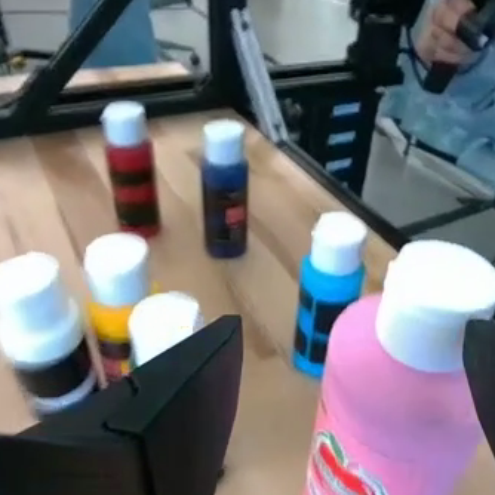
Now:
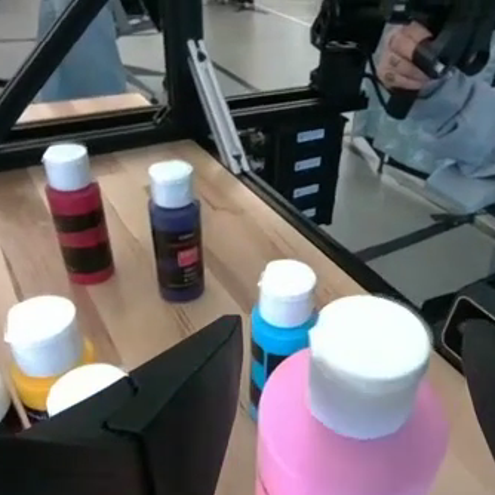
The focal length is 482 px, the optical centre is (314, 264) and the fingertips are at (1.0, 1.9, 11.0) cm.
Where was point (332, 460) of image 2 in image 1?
[393, 386]
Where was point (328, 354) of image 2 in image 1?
[402, 291]
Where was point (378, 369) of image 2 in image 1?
[450, 305]
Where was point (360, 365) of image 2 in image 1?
[433, 300]
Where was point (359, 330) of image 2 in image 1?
[433, 271]
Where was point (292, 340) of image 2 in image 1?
[343, 290]
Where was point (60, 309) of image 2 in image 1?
[133, 245]
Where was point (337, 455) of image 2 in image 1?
[398, 383]
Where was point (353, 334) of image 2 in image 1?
[427, 274]
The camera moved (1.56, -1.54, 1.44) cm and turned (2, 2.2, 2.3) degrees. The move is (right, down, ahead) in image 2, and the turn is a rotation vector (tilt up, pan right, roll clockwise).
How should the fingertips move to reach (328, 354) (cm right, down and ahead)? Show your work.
Match in image 1: (402, 291)
Lens distortion: small
Without the rotation = (402, 291) rotated by (-2, -2.2, -2.3) degrees = (385, 305)
Parallax in x = 385 - 328 = 57 px
Pixels from centre = 385 - 314 = 71 px
Depth = (focal length × move right - pixels from centre × move ahead) / parallax = (482 × 1.56 - 71 × 1.44) / 57 = (751.92 - 102.24) / 57 = 649.68 / 57 = 11.4 cm
Right of the camera = (x - centre x) × depth / focal length = (328 - 314) × 11.4 / 482 = 0.3 cm
Down from the camera = (y - centre y) × depth / focal length = (354 - 264) × 11.4 / 482 = 2.1 cm
Offset = (right, down, depth) - fingertips = (0.3, 2.1, 11.4) - (1.0, 1.9, 11.0) = (-0.7, 0.2, 0.4) cm
Between the fingers? yes
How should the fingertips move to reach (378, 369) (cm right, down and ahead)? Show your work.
Match in image 1: (450, 305)
Lens distortion: small
Without the rotation = (450, 305) rotated by (-2, -2.2, -2.3) degrees = (433, 316)
Parallax in x = 433 - 378 = 55 px
Pixels from centre = 433 - 314 = 119 px
Depth = (focal length × move right - pixels from centre × move ahead) / parallax = (482 × 1.56 - 119 × 1.44) / 55 = (751.92 - 171.36) / 55 = 580.56 / 55 = 10.6 cm
Right of the camera = (x - centre x) × depth / focal length = (378 - 314) × 10.6 / 482 = 1.4 cm
Down from the camera = (y - centre y) × depth / focal length = (369 - 264) × 10.6 / 482 = 2.3 cm
Offset = (right, down, depth) - fingertips = (1.4, 2.3, 10.6) - (1.0, 1.9, 11.0) = (0.4, 0.4, -0.4) cm
Between the fingers? yes
